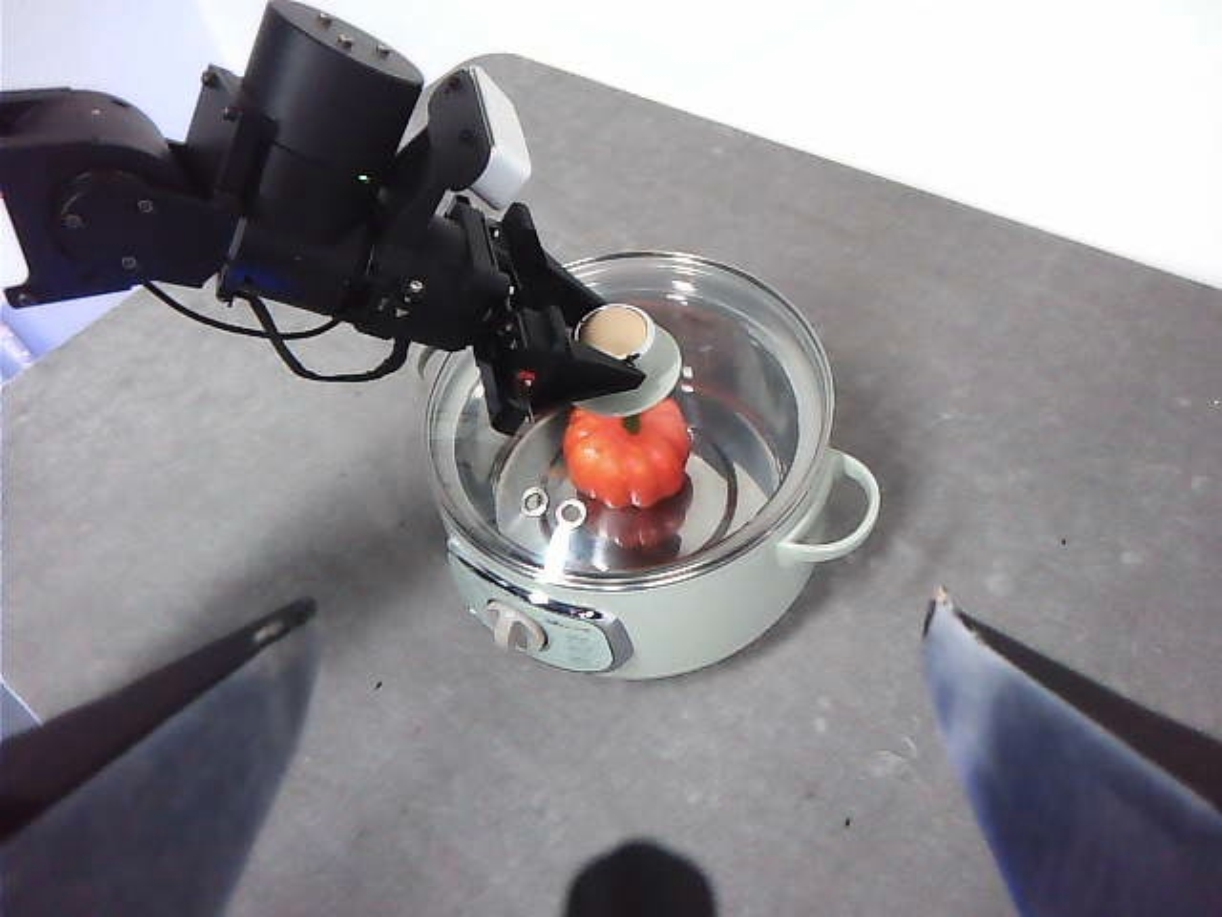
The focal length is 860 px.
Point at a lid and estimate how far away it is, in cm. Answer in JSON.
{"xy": [755, 383], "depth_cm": 56.5}
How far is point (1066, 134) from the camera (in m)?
0.684
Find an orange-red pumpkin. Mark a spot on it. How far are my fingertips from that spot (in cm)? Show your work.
Where the fingertips would meet: pixel (625, 621), depth ~ 13.4 cm
Orange-red pumpkin: pixel (629, 457), depth ~ 51.8 cm
Ahead = object depth - fingertip depth = 51.8 - 13.4 = 38.4 cm
Right of the fingertips ~ 0.2 cm
Down from the fingertips ~ -2.5 cm
Distance = sqrt(ahead**2 + right**2 + down**2) = sqrt(38.4**2 + 0.2**2 + (-2.5)**2) = 38.5 cm
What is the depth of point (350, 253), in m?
0.358
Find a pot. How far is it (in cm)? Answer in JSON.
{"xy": [726, 595], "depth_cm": 46.0}
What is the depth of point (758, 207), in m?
0.806
